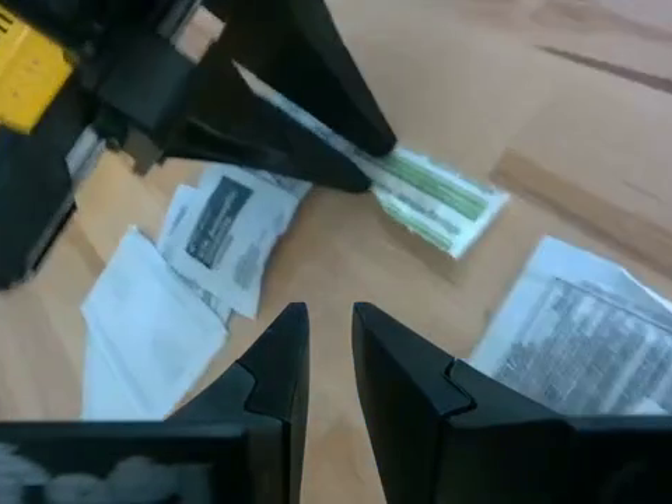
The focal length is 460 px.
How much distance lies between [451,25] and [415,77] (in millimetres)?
22

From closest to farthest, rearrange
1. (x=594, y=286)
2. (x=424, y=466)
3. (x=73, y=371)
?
(x=424, y=466)
(x=594, y=286)
(x=73, y=371)

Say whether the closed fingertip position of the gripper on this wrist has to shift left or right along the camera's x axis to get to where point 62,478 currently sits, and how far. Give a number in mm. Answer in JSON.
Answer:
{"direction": "left", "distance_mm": 21}

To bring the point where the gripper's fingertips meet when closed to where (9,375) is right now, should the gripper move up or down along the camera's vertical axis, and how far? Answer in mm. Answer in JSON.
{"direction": "down", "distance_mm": 51}

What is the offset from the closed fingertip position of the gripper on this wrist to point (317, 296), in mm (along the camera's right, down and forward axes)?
(-8, -2, 54)

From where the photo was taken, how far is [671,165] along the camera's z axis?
0.127 metres

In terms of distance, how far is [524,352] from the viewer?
0.426 ft

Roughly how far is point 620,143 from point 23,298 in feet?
0.962

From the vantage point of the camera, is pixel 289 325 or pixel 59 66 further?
pixel 59 66

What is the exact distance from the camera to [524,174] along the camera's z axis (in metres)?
0.143

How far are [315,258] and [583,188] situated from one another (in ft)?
0.283

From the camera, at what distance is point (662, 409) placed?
11.3cm

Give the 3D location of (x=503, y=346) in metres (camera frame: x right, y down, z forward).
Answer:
(0.046, 0.026, 0.132)

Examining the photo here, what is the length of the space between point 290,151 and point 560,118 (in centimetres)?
8.3

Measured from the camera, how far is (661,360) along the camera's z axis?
116 millimetres

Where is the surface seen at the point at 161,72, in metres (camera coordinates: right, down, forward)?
(-0.049, -0.050, 0.124)

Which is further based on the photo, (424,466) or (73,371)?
(73,371)

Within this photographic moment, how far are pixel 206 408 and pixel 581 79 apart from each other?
14.3cm

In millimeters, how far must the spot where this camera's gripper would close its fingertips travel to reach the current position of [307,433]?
60

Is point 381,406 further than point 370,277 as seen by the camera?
No

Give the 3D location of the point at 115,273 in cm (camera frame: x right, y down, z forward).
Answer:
(-10.9, 1.1, 21.7)

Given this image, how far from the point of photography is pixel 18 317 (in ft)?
0.815

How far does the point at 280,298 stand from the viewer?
0.170 m

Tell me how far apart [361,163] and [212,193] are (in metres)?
0.068

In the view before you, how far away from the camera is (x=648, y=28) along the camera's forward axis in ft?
0.453

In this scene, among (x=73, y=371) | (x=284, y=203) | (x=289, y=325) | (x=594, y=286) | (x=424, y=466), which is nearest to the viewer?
(x=424, y=466)

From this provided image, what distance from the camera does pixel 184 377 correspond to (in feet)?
0.590
